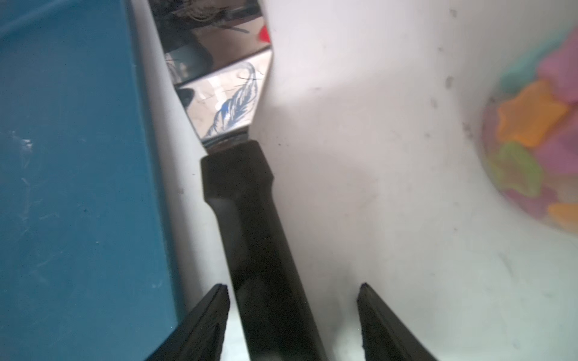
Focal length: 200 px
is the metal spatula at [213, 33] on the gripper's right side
No.
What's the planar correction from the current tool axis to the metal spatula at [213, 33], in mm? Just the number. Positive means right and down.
(-42, -104)
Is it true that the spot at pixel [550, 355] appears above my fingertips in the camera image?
No.
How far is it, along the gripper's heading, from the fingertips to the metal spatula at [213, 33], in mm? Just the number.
68
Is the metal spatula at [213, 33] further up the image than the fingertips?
Yes.
